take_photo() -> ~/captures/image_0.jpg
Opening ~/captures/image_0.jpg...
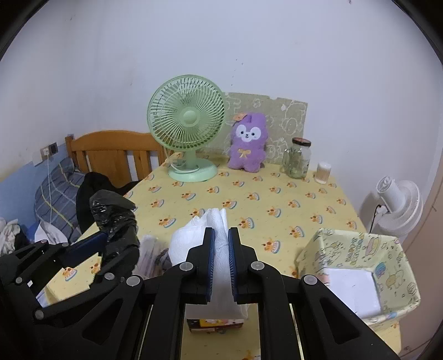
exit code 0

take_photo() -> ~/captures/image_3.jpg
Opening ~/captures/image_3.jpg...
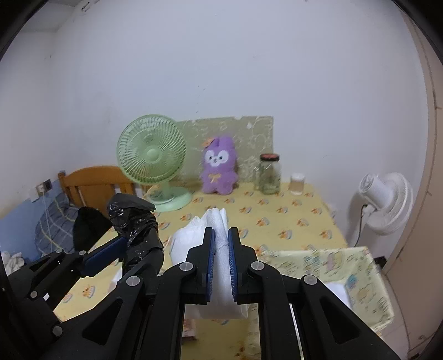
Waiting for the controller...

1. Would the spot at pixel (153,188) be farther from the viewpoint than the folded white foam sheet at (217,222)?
Yes.
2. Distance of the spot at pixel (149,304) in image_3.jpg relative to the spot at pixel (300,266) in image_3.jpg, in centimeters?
24.4cm.
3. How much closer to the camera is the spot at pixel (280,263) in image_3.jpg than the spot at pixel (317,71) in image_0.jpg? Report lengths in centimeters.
21.5cm.
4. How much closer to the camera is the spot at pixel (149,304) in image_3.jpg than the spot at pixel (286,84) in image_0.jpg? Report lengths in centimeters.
45.8cm.
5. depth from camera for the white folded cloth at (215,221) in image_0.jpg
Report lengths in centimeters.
12.3cm.
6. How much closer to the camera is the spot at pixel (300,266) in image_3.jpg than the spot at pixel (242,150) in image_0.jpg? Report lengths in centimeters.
35.3cm.
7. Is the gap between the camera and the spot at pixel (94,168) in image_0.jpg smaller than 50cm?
No.
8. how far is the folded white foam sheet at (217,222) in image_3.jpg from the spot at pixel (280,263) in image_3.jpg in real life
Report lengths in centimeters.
17.6cm.
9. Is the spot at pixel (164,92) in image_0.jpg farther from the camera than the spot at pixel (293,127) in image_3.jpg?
No.
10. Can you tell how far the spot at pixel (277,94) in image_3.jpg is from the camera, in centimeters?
55.6cm.
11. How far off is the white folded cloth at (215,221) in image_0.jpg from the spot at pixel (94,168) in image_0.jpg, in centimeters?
117.4cm.
